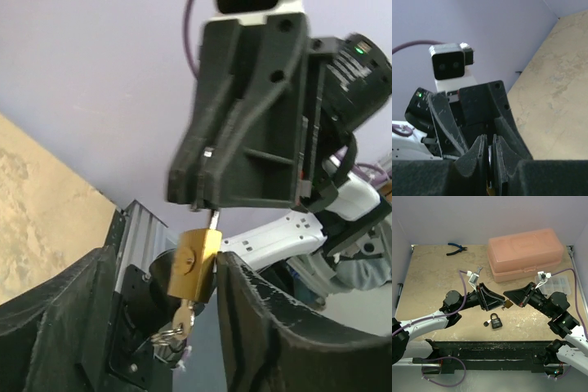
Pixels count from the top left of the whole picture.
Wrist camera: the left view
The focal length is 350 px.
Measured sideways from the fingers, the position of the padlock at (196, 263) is 1.4 cm right.
